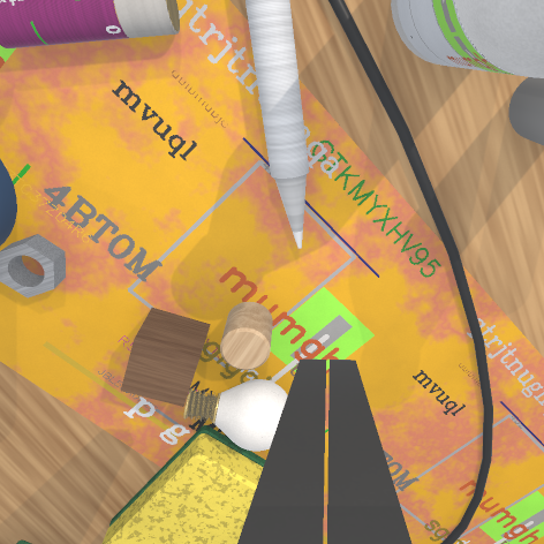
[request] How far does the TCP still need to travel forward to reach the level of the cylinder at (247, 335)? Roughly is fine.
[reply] 10cm.
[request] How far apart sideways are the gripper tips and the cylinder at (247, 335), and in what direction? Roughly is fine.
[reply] 4cm to the left.
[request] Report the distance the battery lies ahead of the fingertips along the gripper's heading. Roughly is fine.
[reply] 13cm.
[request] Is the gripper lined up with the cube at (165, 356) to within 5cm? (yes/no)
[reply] No.
